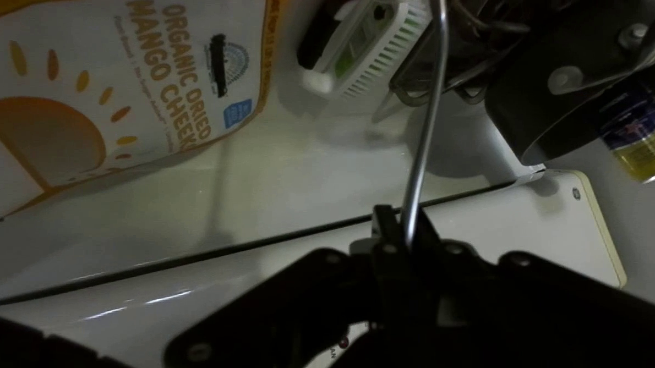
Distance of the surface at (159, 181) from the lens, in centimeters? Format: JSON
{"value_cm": 34.0}
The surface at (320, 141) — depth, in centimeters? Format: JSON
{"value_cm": 42.8}
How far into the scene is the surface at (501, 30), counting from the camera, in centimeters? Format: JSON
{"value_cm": 34.7}
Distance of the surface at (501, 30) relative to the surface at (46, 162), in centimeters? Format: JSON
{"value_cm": 34.2}
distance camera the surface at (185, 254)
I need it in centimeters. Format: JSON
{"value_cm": 34.0}
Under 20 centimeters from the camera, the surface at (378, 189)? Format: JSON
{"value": false}
